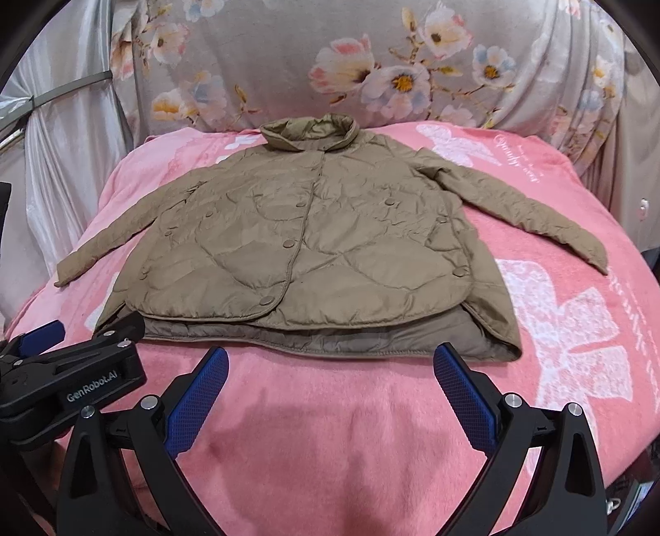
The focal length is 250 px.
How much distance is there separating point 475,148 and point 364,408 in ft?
2.405

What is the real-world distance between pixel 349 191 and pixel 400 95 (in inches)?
19.72

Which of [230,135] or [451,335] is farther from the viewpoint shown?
[230,135]

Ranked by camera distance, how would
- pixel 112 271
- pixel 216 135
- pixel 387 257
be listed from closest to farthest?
pixel 387 257, pixel 112 271, pixel 216 135

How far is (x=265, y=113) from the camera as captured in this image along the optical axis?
0.657 m

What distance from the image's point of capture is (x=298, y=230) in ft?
0.972

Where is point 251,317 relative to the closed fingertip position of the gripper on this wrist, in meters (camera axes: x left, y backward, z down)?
(0.068, -0.074, -0.003)

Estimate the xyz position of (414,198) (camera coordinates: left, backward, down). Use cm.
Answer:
(-11.9, -33.9, -11.2)

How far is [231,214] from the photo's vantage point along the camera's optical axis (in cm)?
34.0

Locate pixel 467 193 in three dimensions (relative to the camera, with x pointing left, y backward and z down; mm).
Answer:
(-223, -363, -136)

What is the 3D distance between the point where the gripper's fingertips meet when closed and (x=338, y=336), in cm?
7.9

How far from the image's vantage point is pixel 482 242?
0.262 metres

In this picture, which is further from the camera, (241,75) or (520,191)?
(241,75)

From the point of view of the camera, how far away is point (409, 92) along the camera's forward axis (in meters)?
0.586

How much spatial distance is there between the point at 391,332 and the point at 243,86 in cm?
76.6

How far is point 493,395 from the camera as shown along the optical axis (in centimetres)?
6.7

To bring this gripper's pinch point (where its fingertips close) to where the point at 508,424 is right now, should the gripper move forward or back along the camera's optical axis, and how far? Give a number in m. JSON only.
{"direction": "back", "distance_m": 0.076}

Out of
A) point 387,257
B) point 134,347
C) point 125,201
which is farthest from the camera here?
point 125,201

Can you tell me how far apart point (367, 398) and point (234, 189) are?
379mm

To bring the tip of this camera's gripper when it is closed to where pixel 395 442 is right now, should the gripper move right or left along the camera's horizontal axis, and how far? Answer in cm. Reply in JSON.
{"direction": "right", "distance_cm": 4.7}

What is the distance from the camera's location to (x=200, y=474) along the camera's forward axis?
0.139m

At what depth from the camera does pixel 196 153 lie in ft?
1.942

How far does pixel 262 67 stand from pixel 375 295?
699 mm

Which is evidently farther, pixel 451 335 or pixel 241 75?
pixel 241 75

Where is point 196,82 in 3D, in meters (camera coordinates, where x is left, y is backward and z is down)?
(0.412, -0.530, -0.595)

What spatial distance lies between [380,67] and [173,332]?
0.744 m

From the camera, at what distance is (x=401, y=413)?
175 millimetres
